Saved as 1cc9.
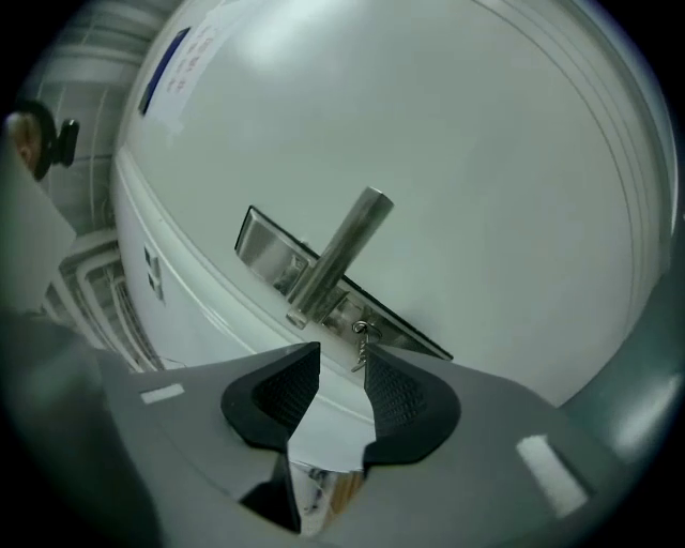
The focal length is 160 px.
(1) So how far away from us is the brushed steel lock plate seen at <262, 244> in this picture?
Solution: Close to 6.6 inches.
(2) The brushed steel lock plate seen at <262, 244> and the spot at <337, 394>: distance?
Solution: That's roughly 10.7 inches.
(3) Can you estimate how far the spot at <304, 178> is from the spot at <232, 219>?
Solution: It's about 4.4 inches.
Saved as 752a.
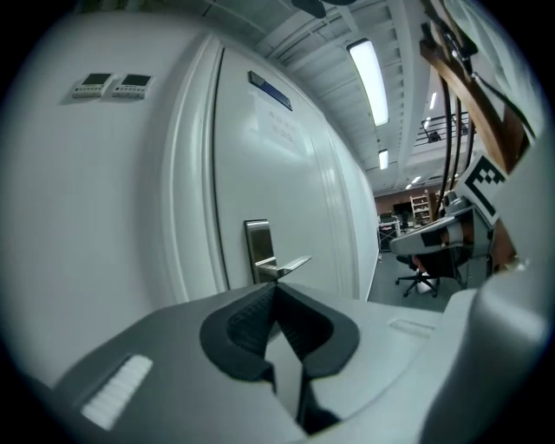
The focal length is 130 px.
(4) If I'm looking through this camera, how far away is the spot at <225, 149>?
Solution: Its depth is about 11.0 inches.
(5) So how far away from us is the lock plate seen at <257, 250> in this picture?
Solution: Roughly 11.6 inches.
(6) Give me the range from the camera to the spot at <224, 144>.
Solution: The spot at <224, 144> sits about 10.9 inches away.
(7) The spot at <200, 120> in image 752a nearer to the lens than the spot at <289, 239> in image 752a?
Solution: Yes.
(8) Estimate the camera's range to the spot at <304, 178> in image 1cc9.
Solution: 5.4 inches.
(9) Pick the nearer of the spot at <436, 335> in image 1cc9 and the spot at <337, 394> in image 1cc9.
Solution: The spot at <436, 335> in image 1cc9, it seems.
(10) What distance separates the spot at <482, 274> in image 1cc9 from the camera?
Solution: Somewhere near 5.1 inches.
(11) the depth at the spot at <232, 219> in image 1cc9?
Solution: The depth is 6.8 inches.
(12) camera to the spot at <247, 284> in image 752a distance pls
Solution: Its depth is about 10.7 inches.
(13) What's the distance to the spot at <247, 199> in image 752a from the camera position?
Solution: The camera is 12.0 inches from the spot at <247, 199> in image 752a.
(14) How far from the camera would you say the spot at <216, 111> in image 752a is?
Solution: Roughly 10.5 inches from the viewpoint.
